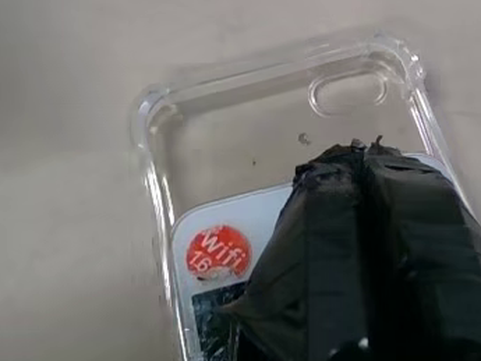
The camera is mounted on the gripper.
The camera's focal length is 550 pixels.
<question>Is the breadth of the round red sticker smaller than 2.4 cm? True or false?</question>
<answer>true</answer>
<question>camera to the round red sticker distance pls
Use centimeters. Just the number.</question>
<answer>9.2</answer>
